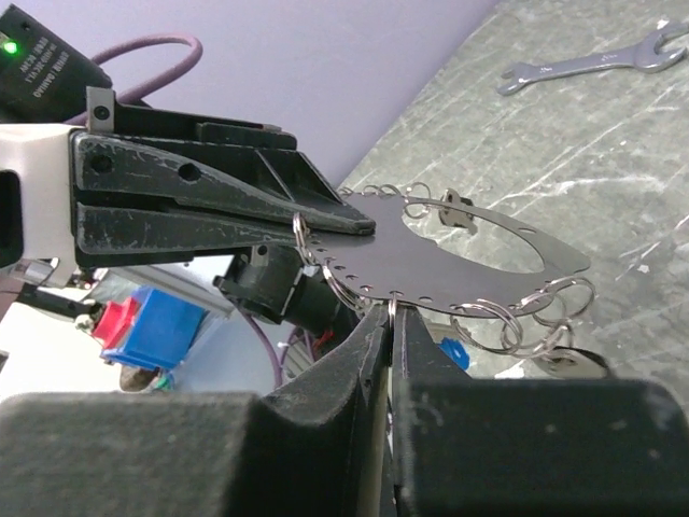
### How far is it from the fingertips to the wrench near x=642, y=56? A rough figure will do.
about 41 cm

